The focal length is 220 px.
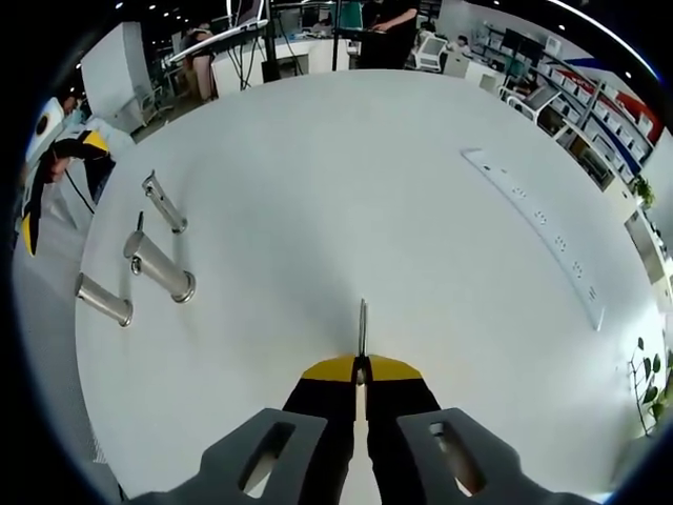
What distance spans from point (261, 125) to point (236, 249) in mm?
216

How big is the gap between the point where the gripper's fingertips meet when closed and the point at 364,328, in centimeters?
2.1

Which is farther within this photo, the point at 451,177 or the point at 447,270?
the point at 451,177

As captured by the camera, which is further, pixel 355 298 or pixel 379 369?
pixel 355 298

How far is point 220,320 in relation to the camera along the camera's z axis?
134 millimetres

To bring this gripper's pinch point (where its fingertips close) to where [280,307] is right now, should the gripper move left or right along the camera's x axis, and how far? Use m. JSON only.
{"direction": "left", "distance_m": 0.051}

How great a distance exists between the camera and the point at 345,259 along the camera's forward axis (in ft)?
0.54

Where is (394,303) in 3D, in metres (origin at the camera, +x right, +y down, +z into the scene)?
(0.030, 0.031, 0.148)

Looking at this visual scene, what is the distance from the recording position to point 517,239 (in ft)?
0.61

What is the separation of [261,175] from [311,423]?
8.68 inches

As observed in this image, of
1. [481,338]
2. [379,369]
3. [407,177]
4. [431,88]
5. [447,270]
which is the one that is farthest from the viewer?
[431,88]

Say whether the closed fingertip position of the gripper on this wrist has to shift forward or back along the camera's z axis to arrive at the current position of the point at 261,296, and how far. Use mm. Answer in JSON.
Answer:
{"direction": "forward", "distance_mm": 20}

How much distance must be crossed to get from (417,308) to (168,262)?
17.6cm

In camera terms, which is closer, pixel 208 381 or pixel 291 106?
pixel 208 381

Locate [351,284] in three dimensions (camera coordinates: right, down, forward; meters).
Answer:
(0.001, 0.018, 0.154)

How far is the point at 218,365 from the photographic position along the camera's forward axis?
0.386 ft

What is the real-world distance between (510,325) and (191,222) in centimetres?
29.9

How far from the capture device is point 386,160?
227 millimetres

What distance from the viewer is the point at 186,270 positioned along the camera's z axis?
0.15 meters

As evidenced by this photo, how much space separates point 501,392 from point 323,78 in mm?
624

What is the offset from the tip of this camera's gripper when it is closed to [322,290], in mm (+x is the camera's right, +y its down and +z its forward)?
(-23, -39, 25)

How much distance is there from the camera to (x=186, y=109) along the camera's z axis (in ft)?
7.02

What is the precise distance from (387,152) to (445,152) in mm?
84

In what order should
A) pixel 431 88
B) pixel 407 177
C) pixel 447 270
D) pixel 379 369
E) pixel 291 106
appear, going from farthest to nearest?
1. pixel 431 88
2. pixel 291 106
3. pixel 407 177
4. pixel 447 270
5. pixel 379 369

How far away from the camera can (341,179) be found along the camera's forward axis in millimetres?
206

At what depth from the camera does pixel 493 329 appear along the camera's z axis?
139 mm

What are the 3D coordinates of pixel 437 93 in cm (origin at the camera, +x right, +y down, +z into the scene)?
(21.5, -40.4, 40.4)
